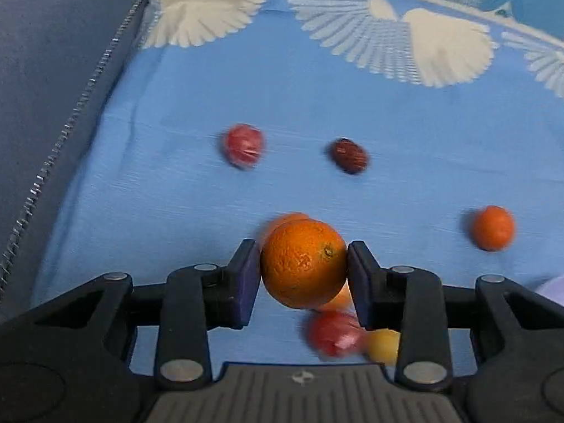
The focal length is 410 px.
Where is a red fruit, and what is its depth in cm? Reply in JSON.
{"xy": [242, 143], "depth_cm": 31.7}
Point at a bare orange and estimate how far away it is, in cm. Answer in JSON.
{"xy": [304, 256], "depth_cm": 14.5}
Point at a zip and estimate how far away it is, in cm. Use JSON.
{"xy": [23, 221], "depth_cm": 22.0}
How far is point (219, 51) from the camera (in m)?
0.424
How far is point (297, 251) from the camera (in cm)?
14.6
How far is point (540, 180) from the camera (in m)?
0.372
